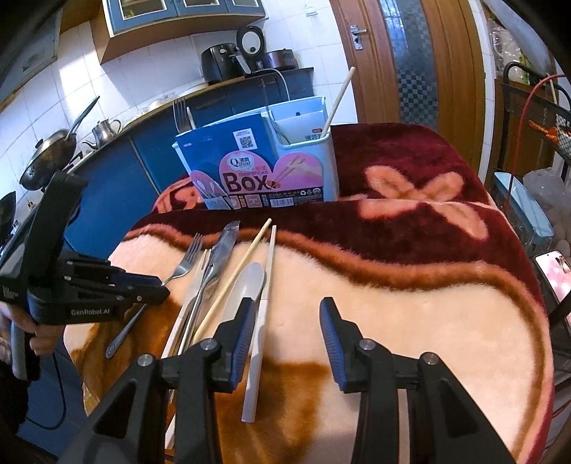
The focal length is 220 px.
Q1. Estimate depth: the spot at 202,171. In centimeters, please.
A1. 23.9 centimeters.

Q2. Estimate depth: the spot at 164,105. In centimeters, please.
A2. 57.1 centimeters.

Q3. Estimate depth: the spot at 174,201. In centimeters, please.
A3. 37.9 centimeters.

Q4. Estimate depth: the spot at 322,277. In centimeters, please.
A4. 16.7 centimeters.

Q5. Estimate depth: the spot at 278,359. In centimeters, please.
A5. 12.8 centimeters.

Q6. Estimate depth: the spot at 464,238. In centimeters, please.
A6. 15.0 centimeters.

